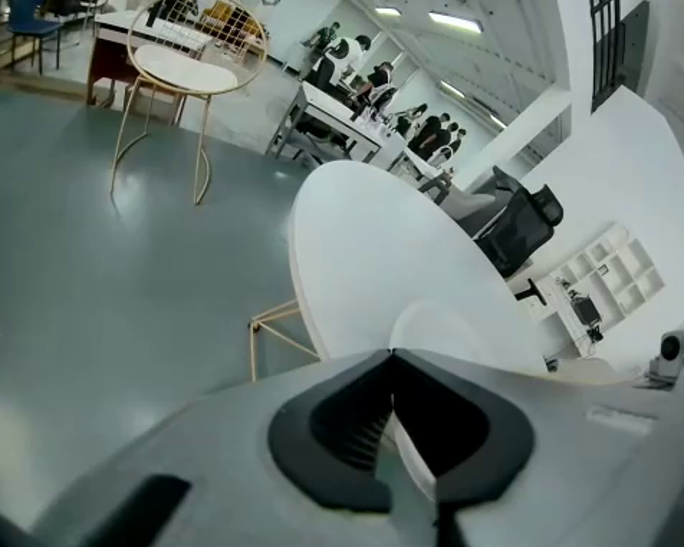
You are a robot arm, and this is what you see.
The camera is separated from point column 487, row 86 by 291.6 cm.
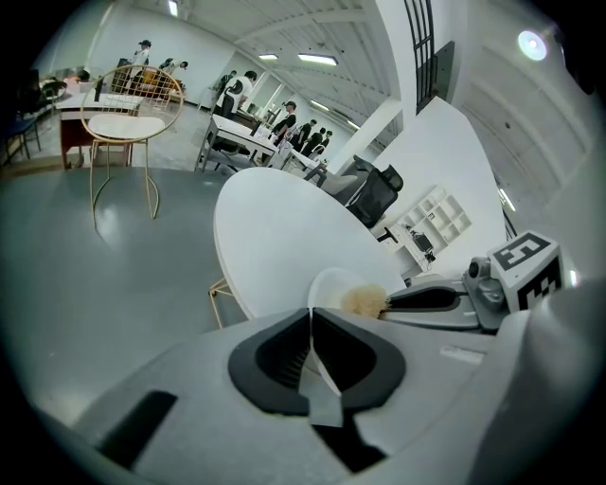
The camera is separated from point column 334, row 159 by 237.4 cm.
